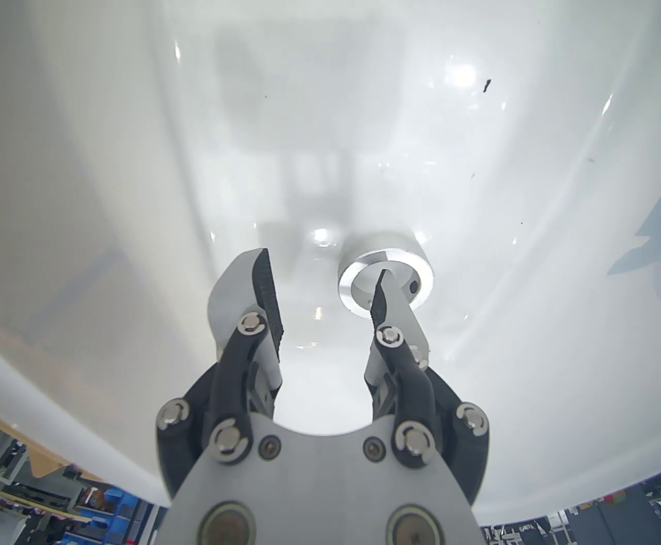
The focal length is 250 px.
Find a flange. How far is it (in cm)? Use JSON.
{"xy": [395, 252], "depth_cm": 11.6}
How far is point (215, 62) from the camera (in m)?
0.086
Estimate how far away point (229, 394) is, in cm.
6.8
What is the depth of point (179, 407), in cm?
7.0
